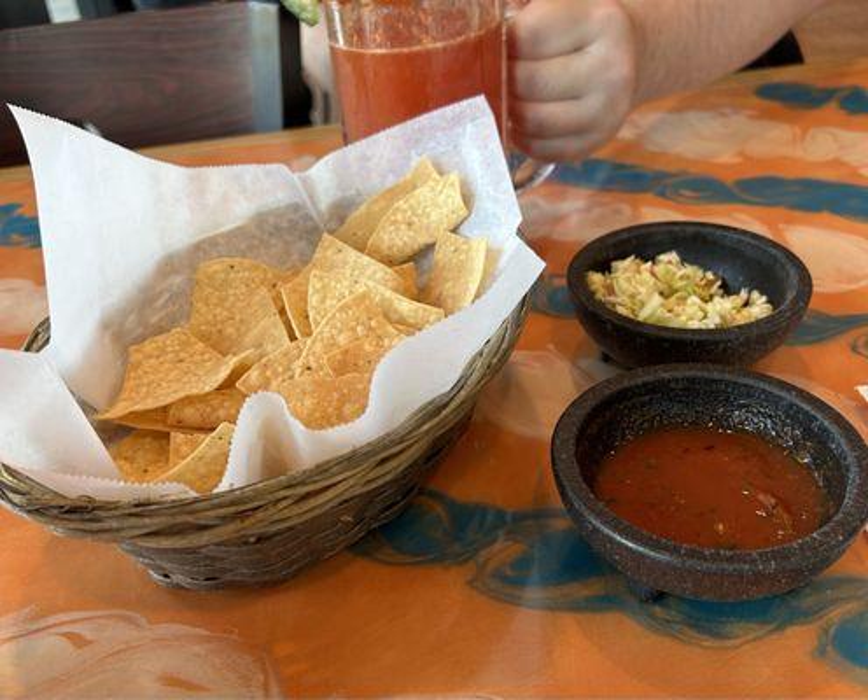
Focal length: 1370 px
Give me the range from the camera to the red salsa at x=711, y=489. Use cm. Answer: 57.3 cm
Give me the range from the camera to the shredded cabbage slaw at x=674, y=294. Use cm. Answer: 68.6 cm
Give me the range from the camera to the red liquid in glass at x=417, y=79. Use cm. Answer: 73.2 cm
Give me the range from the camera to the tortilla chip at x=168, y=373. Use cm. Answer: 63.1 cm
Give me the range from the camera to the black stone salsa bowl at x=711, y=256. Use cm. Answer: 71.0 cm
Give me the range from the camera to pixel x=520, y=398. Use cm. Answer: 67.8 cm
